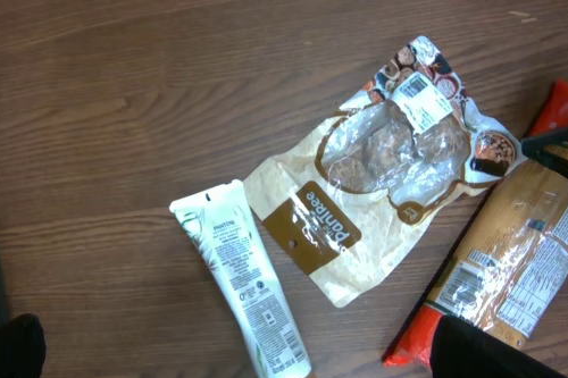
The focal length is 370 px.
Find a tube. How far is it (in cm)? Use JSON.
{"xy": [214, 215], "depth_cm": 34.4}
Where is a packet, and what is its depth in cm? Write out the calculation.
Position in the image: (348, 194)
Edges: (286, 252), (468, 96)
Apparent span = √((468 − 286)² + (252 − 96)²) = 240 px
Actual span ≈ 21.9 cm
Distance = focal length × actual span / apparent span = 370 × 21.9 / 240 = 33.8 cm
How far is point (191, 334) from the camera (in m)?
0.365
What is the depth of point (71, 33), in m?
0.409
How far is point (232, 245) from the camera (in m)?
0.335
